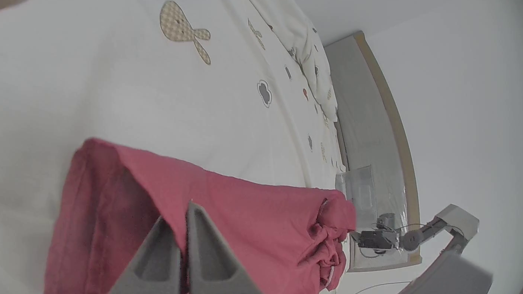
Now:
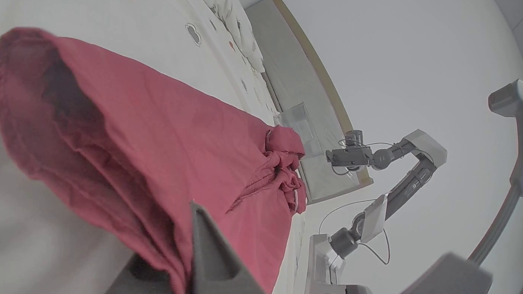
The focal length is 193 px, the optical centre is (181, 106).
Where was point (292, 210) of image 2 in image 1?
[322, 285]
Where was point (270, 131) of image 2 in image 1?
[327, 201]
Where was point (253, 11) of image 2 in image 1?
[334, 50]
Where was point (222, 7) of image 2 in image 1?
[301, 51]
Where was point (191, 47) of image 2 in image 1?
[259, 110]
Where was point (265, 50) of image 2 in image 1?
[342, 94]
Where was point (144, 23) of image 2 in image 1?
[214, 94]
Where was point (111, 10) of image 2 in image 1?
[181, 87]
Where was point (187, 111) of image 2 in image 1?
[235, 201]
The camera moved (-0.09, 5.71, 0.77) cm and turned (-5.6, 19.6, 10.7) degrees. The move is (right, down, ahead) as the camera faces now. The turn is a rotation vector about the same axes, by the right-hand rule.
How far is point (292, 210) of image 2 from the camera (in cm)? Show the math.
Same point in image 1: (322, 285)
Lens distortion: too large to triangulate
Estimated depth ≈ 36.2 cm
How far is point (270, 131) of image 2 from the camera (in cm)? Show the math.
Same point in image 1: (327, 201)
Lens distortion: too large to triangulate
Estimated depth ≈ 41.3 cm
